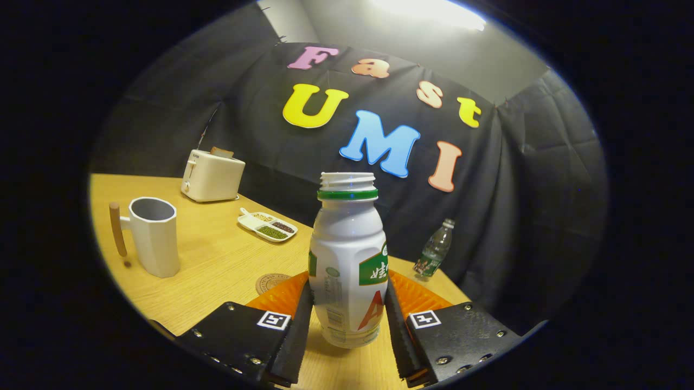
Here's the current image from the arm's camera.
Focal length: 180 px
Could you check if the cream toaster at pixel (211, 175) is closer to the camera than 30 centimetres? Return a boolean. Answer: False
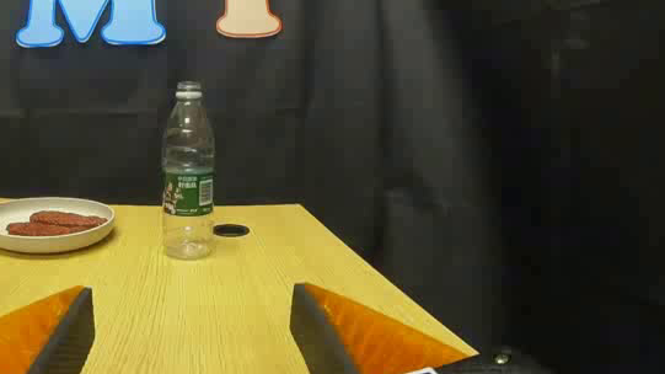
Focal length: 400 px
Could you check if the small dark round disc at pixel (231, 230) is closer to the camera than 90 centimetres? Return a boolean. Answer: True
